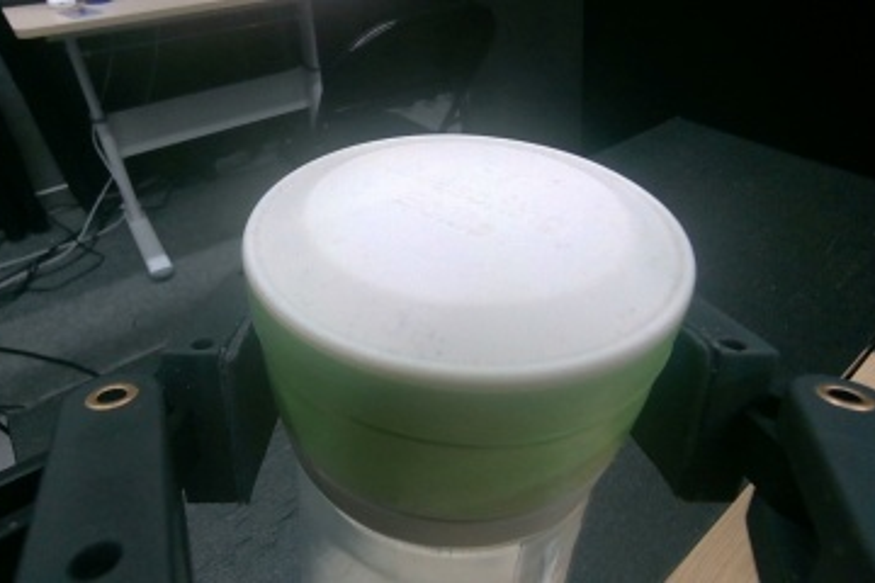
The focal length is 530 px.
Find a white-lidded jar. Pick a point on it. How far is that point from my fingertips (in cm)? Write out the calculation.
Where the fingertips would meet: at (448, 301), depth ~ 11.2 cm
White-lidded jar: at (470, 268), depth ~ 6.8 cm
Forward = object depth - fingertip depth = 6.8 - 11.2 = -4.4 cm
Right of the fingertips ~ -0.1 cm
Down from the fingertips ~ -0.5 cm
Straight-line distance = sqrt(forward**2 + right**2 + down**2) = sqrt((-4.4)**2 + (-0.1)**2 + (-0.5)**2) = 4.4 cm
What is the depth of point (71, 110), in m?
2.16
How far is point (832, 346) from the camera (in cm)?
22.5
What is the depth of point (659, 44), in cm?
94.8
